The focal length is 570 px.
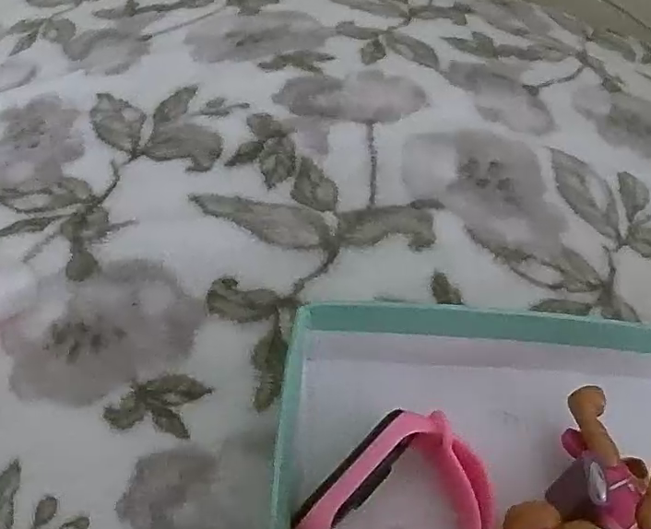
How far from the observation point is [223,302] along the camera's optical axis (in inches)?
7.78

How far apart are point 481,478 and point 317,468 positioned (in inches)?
1.95

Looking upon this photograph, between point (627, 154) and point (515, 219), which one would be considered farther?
point (627, 154)

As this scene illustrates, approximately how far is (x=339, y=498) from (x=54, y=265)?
0.140m

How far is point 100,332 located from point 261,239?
0.068 meters

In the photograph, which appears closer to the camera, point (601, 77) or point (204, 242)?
point (204, 242)

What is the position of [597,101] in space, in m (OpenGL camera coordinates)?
(0.154, 0.104, -0.296)

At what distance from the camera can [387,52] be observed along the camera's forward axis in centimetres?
30.0

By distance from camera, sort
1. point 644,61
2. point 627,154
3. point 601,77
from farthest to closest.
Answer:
point 644,61, point 601,77, point 627,154

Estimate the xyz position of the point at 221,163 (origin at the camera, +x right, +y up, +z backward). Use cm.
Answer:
(-4.3, 4.5, -23.9)

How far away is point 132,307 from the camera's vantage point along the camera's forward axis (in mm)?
195

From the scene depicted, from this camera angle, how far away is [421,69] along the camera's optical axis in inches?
11.48

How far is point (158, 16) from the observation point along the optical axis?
320 mm

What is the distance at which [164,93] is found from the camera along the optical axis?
0.269 metres

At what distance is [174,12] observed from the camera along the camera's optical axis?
1.057 feet

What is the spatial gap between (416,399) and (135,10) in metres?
0.299

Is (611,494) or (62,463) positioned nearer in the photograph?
(611,494)

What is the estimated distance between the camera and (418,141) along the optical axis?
25.3 cm

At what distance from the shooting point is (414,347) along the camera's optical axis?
179 millimetres

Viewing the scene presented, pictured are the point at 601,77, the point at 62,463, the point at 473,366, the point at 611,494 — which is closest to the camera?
the point at 611,494

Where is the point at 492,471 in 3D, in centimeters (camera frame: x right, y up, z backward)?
(5.4, -6.3, -16.5)

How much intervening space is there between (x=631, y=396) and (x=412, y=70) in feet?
0.639

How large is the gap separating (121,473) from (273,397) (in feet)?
0.180
